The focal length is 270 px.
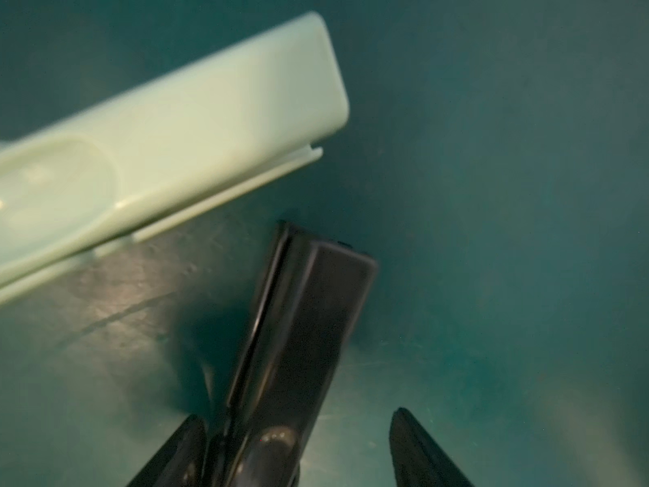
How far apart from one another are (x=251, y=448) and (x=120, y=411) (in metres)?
0.051

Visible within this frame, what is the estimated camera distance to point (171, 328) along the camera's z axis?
0.085 metres

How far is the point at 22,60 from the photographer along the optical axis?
0.204ft

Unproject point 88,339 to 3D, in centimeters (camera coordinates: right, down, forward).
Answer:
(-7.5, 2.9, 7.8)

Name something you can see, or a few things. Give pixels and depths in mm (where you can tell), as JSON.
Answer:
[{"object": "black pruning pliers", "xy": [307, 337]}, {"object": "pale green pruning pliers", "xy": [148, 168], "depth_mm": 48}]

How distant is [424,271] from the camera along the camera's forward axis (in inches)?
4.47

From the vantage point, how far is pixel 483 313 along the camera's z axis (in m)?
0.128

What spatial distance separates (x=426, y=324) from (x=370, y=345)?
26 mm

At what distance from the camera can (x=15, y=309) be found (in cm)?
7.0

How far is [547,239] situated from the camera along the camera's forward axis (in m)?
0.131

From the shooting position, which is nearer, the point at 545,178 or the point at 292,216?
the point at 292,216

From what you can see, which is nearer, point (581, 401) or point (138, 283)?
point (138, 283)

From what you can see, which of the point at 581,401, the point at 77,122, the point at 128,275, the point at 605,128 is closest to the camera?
the point at 77,122

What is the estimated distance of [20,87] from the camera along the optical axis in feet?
0.205

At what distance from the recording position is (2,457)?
2.95 inches

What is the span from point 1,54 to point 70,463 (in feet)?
0.382

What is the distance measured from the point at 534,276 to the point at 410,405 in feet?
0.256

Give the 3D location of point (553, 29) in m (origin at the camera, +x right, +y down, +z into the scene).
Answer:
(0.083, -0.073, 0.111)
